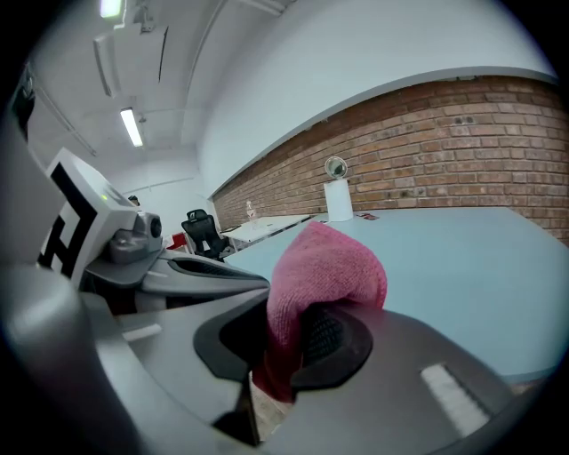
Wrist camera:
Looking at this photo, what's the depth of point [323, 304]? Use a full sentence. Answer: The distance between the lens and point [323, 304] is 70 mm.
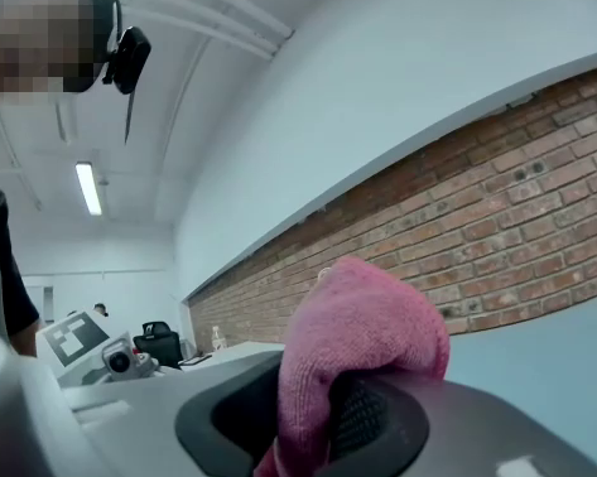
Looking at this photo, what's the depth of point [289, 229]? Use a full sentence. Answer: The distance between the lens and point [289, 229] is 1153 mm.
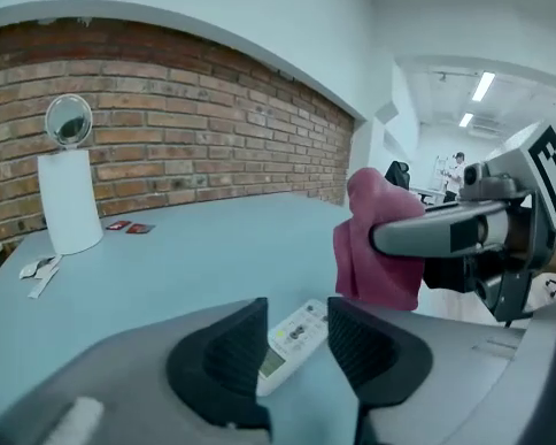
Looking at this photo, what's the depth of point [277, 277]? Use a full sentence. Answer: The distance between the lens and point [277, 277] is 300 mm.
